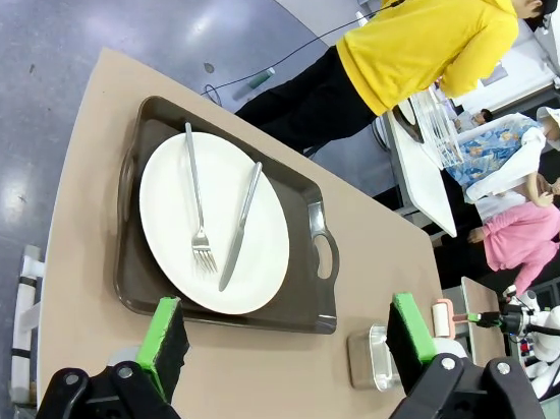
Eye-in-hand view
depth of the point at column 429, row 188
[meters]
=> 1.516
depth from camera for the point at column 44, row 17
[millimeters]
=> 1155
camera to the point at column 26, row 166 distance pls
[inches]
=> 39.2
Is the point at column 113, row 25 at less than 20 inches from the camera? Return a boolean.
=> False
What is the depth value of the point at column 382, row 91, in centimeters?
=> 103.0
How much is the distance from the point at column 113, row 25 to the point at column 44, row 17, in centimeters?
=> 35.1
